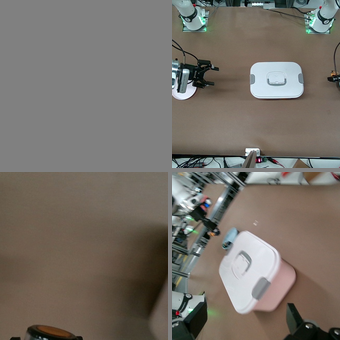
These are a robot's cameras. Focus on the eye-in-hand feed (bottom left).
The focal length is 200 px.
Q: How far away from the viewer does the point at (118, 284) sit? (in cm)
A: 34.8 centimeters
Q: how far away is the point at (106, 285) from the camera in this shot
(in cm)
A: 34.4 centimeters
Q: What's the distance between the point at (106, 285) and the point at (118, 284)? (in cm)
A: 2.0 centimeters
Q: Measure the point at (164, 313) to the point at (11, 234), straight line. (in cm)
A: 26.2 centimeters
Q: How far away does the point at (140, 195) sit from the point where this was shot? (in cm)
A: 30.2 centimeters
